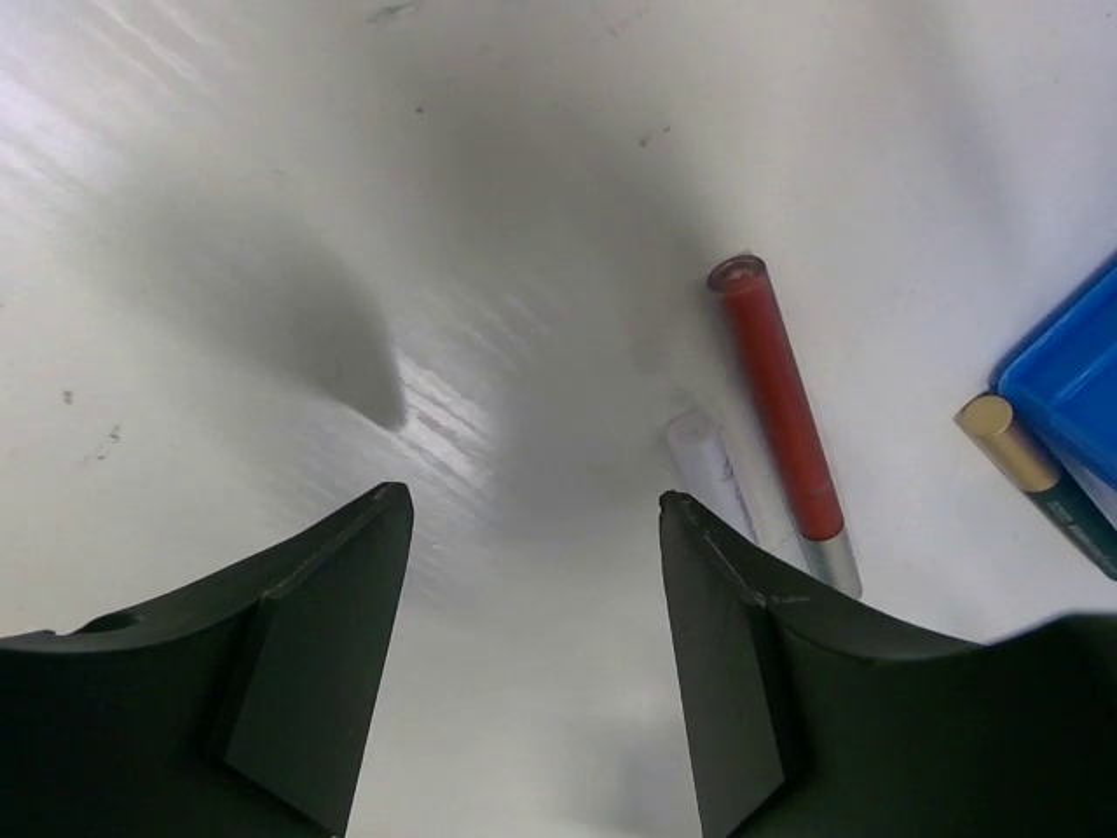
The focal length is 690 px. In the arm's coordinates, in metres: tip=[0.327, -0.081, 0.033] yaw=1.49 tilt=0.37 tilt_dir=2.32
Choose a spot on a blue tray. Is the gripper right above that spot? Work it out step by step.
Blue tray: at (1060, 379)
Spot straight below the gripper: (510, 441)
Gap right in the image: about 0.140 m
Gap up in the image: about 0.008 m
Image right, in the arm's axes = (cos(yaw), sin(yaw)) = (cos(1.49), sin(1.49)) = (0.081, 0.997)
Image up, in the arm's axes = (-sin(yaw), cos(yaw)) = (-0.997, 0.081)
Move = gap right * image right + gap up * image up = 0.140 * (0.081, 0.997) + 0.008 * (-0.997, 0.081) = (0.003, 0.140) m
Target = tip + move = (0.327, -0.081) + (0.003, 0.140) = (0.330, 0.059) m
Length of the move = sqrt(0.003^2 + 0.140^2) = 0.140 m
Lined up (within 0.02 m)? 0.140 >= 0.02, so no
